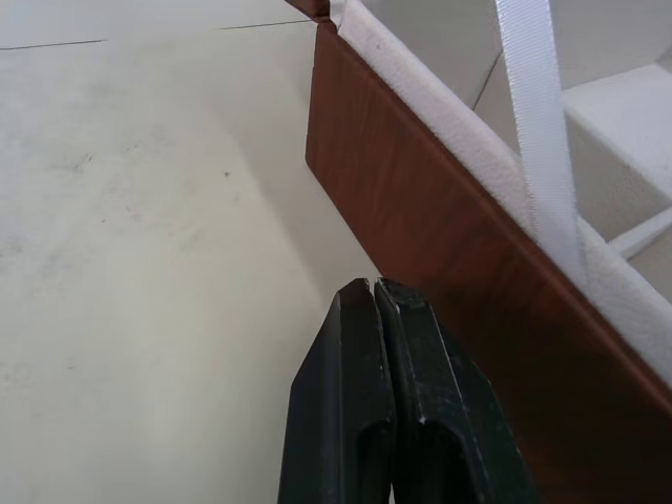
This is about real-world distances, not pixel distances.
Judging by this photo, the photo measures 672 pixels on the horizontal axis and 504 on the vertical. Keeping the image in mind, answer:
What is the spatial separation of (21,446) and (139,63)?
0.487ft

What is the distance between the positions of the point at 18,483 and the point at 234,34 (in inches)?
7.31

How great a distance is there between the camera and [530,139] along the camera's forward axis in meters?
0.072

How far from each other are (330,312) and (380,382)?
2.0 centimetres

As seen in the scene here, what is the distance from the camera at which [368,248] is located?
0.130m

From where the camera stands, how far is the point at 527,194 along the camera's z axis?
76mm

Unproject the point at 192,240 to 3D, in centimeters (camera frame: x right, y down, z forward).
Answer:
(-4.5, -0.3, 12.9)

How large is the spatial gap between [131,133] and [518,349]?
0.146 metres

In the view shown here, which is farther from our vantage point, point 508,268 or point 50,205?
point 50,205

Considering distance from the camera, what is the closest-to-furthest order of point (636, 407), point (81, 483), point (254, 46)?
point (636, 407), point (81, 483), point (254, 46)

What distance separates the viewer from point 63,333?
108 mm

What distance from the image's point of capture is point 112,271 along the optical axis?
120 millimetres

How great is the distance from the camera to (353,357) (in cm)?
6.3

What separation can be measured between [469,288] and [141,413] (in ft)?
0.274

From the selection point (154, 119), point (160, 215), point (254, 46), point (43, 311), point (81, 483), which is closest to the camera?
point (81, 483)

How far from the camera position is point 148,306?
11.5cm

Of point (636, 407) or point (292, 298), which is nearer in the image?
point (636, 407)

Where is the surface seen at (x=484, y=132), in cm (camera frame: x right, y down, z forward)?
(3.0, -2.4, 8.2)

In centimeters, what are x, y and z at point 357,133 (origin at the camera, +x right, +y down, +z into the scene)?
(0.6, -3.2, 11.4)

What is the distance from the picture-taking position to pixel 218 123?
0.519 ft

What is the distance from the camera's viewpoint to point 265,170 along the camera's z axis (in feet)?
0.485

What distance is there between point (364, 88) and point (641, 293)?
75 millimetres

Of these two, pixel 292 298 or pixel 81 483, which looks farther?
pixel 292 298
